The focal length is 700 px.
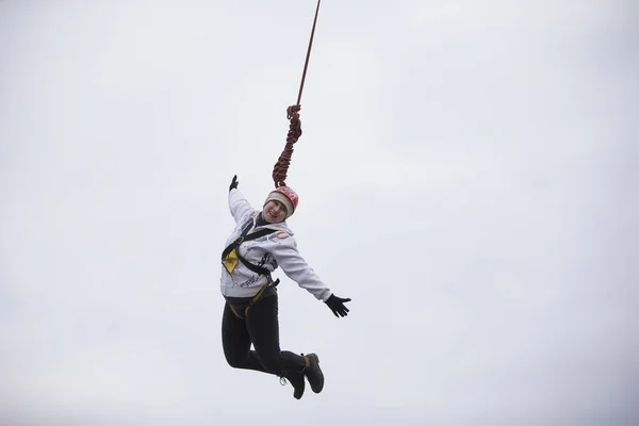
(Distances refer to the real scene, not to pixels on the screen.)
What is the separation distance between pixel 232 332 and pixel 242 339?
142 millimetres

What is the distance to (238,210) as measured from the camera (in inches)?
319

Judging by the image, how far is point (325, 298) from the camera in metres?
7.25

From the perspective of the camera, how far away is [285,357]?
7930 mm

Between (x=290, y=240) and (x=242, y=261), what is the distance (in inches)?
21.9

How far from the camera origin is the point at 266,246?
7348 mm

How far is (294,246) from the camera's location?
7445mm

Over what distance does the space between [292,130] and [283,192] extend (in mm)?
849

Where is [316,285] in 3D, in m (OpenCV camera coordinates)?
(-0.03, 0.76, 7.29)

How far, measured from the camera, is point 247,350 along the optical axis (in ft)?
26.3

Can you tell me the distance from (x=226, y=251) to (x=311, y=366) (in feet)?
5.98

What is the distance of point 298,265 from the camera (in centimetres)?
734

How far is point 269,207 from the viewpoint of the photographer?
754cm

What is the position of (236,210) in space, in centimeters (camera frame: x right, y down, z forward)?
(-95, -3, 812)

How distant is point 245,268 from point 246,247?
0.23 metres

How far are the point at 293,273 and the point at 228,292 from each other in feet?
2.47

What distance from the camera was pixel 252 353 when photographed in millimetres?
8133

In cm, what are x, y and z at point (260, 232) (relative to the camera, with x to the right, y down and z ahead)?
(-63, 21, 748)
